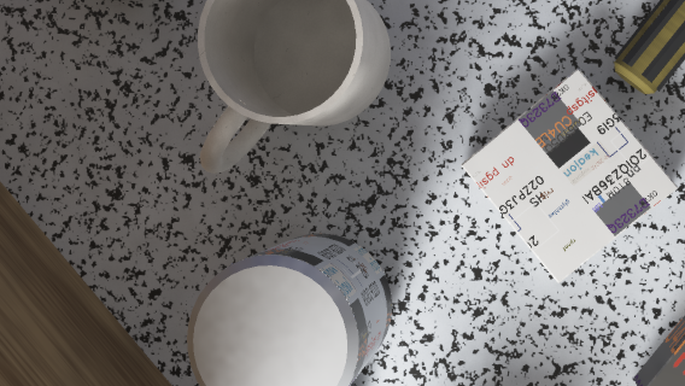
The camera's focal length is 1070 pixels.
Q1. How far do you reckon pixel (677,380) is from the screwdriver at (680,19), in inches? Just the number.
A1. 6.6

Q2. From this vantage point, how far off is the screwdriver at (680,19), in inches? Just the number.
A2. 19.4

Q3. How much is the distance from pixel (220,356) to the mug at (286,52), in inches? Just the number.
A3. 6.8

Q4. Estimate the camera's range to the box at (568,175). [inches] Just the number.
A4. 19.9

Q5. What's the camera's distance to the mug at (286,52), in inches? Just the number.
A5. 21.7

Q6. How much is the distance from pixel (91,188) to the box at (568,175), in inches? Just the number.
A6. 9.9

